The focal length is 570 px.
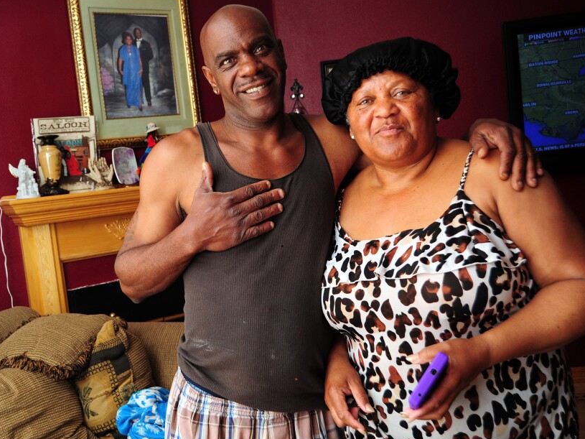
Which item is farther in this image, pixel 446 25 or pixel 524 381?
pixel 446 25

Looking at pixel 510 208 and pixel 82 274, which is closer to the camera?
pixel 510 208

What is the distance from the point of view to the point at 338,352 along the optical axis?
149cm

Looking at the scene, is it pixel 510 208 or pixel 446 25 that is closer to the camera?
pixel 510 208

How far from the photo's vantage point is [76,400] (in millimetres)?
2388

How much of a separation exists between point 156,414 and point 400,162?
154cm

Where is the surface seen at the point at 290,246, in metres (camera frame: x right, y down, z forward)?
(-0.01, 0.07, 1.42)

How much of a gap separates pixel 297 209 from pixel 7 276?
2.83 meters

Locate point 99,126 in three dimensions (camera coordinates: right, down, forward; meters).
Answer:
(-1.31, -0.63, 3.89)

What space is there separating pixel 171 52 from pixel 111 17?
472mm

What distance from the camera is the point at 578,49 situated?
3.52m

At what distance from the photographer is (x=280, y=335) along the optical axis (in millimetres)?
1408

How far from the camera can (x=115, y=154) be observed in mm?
3909

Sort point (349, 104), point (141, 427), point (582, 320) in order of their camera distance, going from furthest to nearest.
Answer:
point (141, 427), point (349, 104), point (582, 320)

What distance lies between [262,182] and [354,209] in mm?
259

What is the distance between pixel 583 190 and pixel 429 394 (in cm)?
324

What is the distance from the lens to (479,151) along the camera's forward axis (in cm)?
130

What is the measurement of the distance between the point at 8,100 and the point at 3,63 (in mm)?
227

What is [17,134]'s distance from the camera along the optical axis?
3608 mm

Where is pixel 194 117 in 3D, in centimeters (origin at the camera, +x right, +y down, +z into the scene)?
(-73, -76, 429)

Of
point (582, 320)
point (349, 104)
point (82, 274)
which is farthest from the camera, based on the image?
point (82, 274)

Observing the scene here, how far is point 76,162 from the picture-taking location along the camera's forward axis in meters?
3.71

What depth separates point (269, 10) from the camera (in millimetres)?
4558
